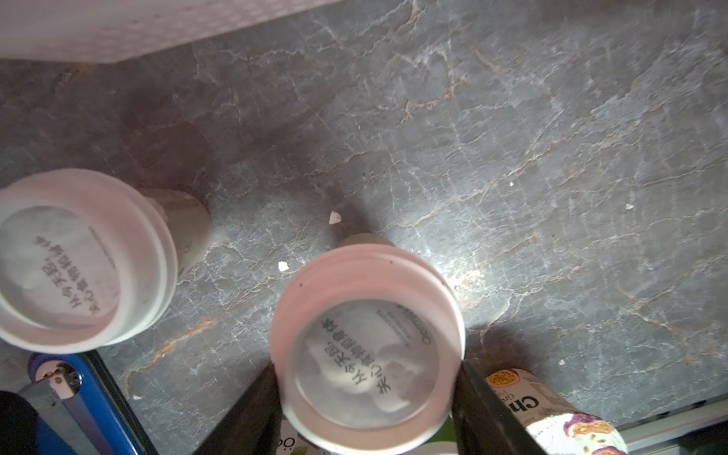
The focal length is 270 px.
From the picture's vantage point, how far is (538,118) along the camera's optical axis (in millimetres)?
182

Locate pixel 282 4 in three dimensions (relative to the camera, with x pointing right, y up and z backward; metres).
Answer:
(-0.047, 0.120, -0.154)

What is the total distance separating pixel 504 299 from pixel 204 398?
0.783 ft

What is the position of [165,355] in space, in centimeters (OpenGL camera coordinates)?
(-14.3, -8.6, -19.8)

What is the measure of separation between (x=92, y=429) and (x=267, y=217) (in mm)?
187

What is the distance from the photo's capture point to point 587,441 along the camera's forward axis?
17.0 centimetres

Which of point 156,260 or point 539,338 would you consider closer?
point 156,260

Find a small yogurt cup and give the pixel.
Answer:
(366, 308)

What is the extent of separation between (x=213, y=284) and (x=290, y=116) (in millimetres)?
120

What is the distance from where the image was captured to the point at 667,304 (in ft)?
0.715

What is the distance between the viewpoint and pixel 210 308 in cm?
19.3

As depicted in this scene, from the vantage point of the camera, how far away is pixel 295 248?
18.9 centimetres

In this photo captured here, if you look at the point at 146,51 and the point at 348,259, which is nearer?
the point at 348,259

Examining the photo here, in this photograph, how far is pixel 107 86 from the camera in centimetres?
16.2

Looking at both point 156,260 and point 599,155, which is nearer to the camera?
point 156,260

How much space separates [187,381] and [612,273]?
334 millimetres

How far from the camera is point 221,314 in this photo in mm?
195

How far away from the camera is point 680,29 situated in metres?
0.176
